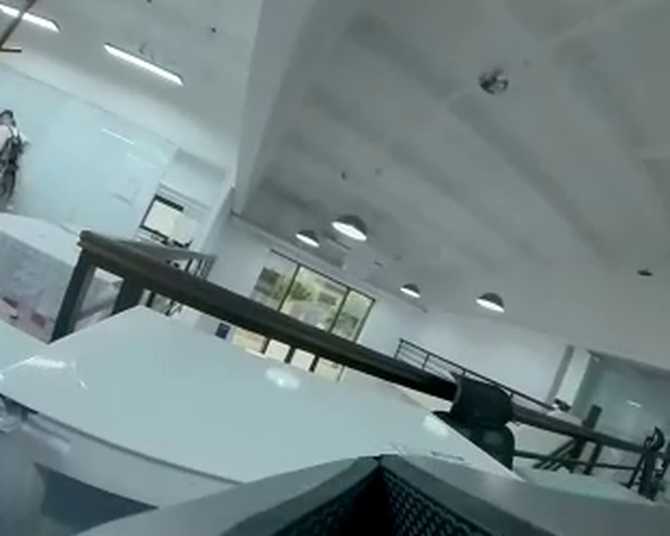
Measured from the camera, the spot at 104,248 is 0.73m away.
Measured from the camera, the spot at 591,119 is 2.09m away.
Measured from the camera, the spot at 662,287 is 3.19m away.
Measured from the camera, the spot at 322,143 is 4.09m away.
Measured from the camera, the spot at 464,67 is 2.32m away.
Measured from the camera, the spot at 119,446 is 0.12m away.
